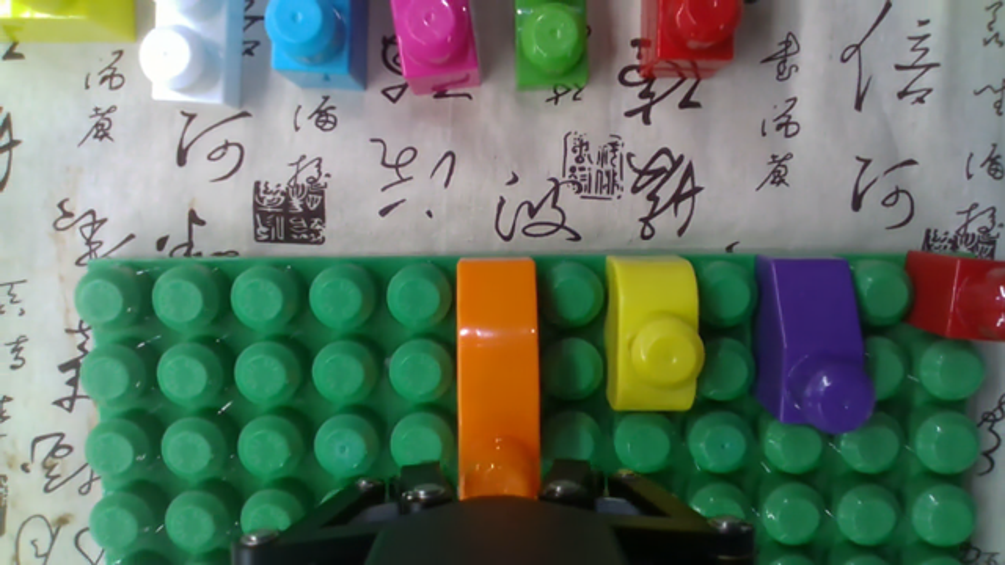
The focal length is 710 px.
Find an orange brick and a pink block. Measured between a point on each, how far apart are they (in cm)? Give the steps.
Orange brick: at (497, 284), depth ≈ 28.3 cm
Pink block: at (434, 29), depth ≈ 26.6 cm
Offset in the image plane ≈ 9.9 cm
Depth offset = 28.3 - 26.6 = 1.7 cm
Total distance = √(offset in the image plane² + depth offset²) = √(9.9² + 1.7²) = 10.0 cm
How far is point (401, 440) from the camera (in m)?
0.299
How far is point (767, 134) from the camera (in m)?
0.326
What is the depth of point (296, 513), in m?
0.298
